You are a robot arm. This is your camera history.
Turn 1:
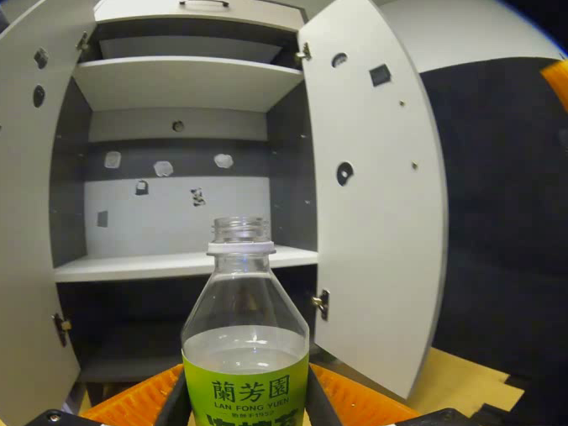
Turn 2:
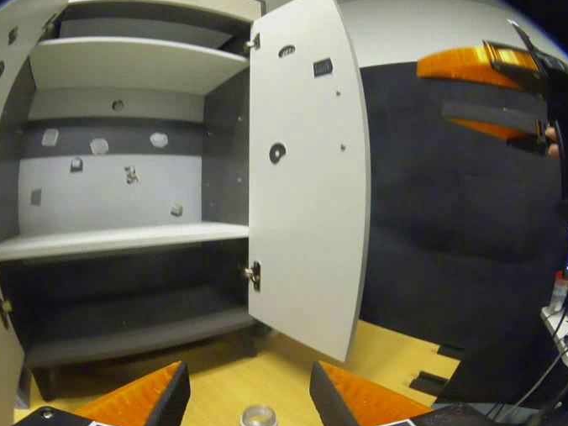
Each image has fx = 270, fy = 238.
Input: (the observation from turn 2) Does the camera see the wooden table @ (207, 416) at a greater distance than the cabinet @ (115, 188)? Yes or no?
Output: no
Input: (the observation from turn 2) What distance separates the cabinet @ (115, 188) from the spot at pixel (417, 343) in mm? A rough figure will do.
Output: 903 mm
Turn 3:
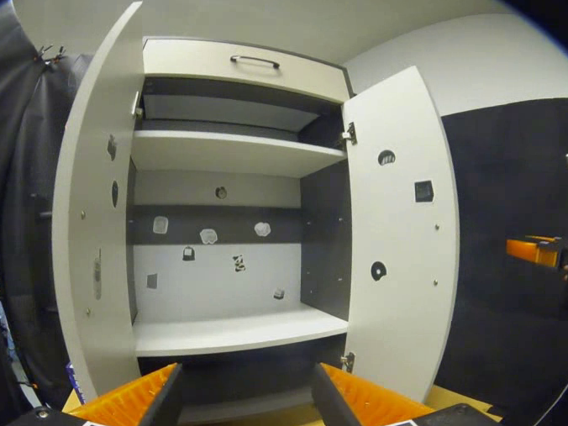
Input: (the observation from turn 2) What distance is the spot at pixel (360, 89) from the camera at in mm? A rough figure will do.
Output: The camera is 323 mm from the spot at pixel (360, 89).
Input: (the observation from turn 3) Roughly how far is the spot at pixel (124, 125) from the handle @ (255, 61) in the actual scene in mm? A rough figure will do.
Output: Straight line: 368 mm.
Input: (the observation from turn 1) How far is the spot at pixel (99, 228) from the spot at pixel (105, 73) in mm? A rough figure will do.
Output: roughly 409 mm
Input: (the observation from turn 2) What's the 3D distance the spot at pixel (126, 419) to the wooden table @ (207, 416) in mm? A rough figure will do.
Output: Roughly 405 mm in a straight line.
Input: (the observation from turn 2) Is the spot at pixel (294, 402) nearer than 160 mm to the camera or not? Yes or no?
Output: no
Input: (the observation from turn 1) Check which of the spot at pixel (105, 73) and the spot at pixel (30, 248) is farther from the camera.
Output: The spot at pixel (105, 73) lies farther out.
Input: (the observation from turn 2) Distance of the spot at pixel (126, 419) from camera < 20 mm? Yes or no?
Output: no
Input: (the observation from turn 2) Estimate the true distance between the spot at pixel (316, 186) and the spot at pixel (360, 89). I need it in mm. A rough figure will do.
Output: It comes to 172 mm.
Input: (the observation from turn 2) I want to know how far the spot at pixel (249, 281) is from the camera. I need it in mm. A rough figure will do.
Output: Estimated at 510 mm.
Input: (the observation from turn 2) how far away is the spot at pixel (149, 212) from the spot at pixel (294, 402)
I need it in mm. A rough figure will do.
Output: It's about 596 mm.
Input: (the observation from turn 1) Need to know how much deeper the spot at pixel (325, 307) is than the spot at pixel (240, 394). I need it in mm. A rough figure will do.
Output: Estimated 367 mm.
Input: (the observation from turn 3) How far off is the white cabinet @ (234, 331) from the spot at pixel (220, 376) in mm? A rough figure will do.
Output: The distance is about 228 mm.
